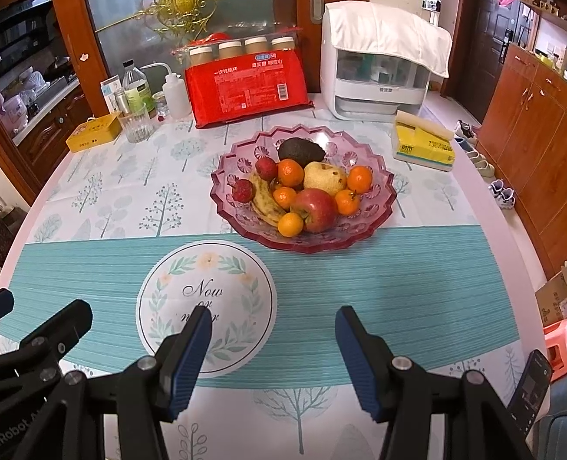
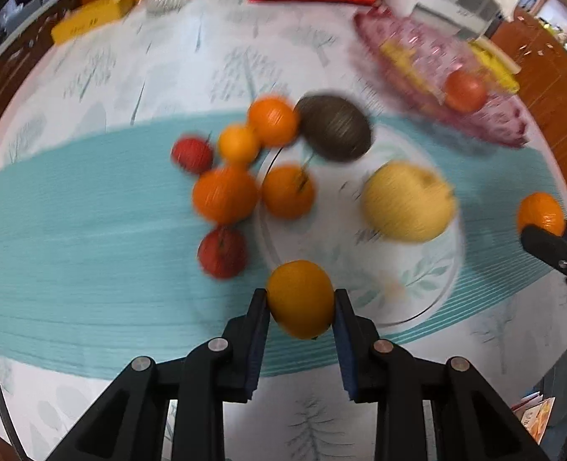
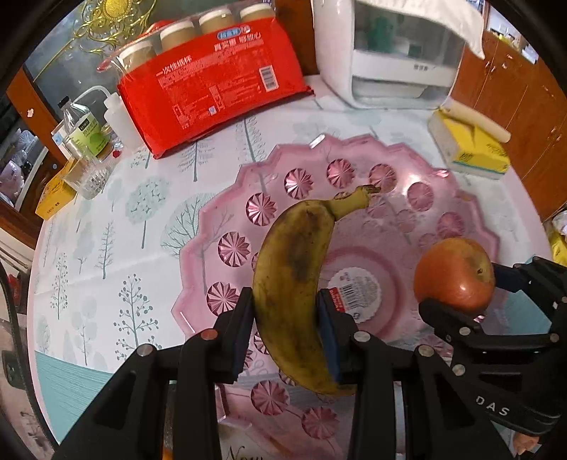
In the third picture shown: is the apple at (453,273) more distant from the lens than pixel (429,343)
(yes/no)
no
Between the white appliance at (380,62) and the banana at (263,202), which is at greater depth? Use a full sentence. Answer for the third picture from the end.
Ranking the white appliance at (380,62) and the banana at (263,202) by depth, the farther comes out as the white appliance.
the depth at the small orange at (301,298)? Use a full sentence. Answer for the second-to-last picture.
The z-distance from the camera to the small orange at (301,298) is 0.102 m.
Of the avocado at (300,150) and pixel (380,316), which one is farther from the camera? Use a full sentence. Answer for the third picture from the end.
Of pixel (380,316) and the avocado at (300,150), the one sitting further away is the avocado at (300,150).
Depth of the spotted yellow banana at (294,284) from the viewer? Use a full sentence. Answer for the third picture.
The spotted yellow banana at (294,284) sits 0.104 m from the camera.
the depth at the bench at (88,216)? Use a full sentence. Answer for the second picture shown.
The camera is separated from the bench at (88,216) by 0.176 m.
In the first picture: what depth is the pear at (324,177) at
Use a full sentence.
Measured from the camera, the pear at (324,177) is 0.393 m away.
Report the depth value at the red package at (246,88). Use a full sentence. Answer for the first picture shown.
Measured from the camera, the red package at (246,88) is 0.552 m away.
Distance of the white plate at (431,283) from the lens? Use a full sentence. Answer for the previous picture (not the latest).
The white plate at (431,283) appears at a camera distance of 0.192 m.
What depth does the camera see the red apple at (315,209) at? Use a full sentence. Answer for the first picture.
The distance between the lens and the red apple at (315,209) is 0.356 m.
